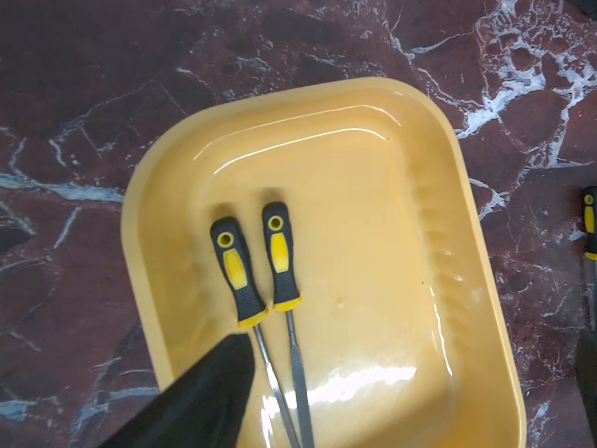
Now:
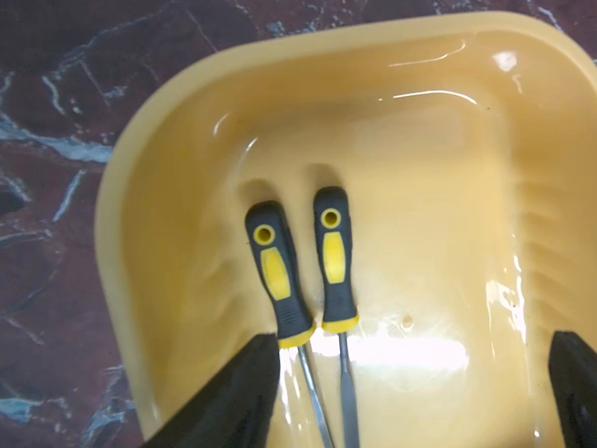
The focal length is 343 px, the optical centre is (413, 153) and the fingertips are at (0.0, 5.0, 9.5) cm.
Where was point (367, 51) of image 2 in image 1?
[298, 105]
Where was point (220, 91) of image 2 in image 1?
[194, 139]
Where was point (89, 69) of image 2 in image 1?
[86, 132]
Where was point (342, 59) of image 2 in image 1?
[280, 112]
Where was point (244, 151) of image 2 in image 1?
[207, 182]
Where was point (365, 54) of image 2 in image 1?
[296, 107]
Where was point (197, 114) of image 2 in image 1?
[179, 156]
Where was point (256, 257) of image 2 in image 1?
[219, 258]
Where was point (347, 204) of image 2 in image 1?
[287, 213]
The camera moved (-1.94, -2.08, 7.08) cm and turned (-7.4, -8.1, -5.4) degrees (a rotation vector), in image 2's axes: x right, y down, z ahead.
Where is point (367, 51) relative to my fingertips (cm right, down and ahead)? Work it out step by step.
In image 1: (298, 105)
Lens distortion: small, but non-square pixels can throw off triangulation
Depth ≈ 10.6 cm
Right of the camera ≈ -1.4 cm
Down from the camera ≈ -3.0 cm
From the fingertips = (right, down, depth) − fingertips = (-1.4, -3.0, 10.6) − (0.0, 5.0, 9.5) = (-1.4, -8.0, 1.1) cm
Between the fingers? no
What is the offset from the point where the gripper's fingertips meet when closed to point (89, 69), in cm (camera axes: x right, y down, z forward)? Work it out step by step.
In image 1: (86, 132)
Lens distortion: small
Corrected for the turn = (86, 132) rotated by (7.4, 8.1, 5.4) degrees = (168, 66)
Shift in x = 168 − 89 = 79 px
Pixels from centre = 168 − 413 = -245 px
Depth = (focal length × move right − pixels from centre × move ahead) / shift = (343 × (-1.94) − (-245) × 7.08) / 79 = (-665.42 − (-1734.6)) / 79 = 1069.18 / 79 = 13.5 cm
Right of the camera ≈ -12.8 cm
Down from the camera ≈ -3.1 cm
From the fingertips = (right, down, depth) − fingertips = (-12.8, -3.1, 13.5) − (0.0, 5.0, 9.5) = (-12.8, -8.1, 4.0) cm
Between the fingers? no
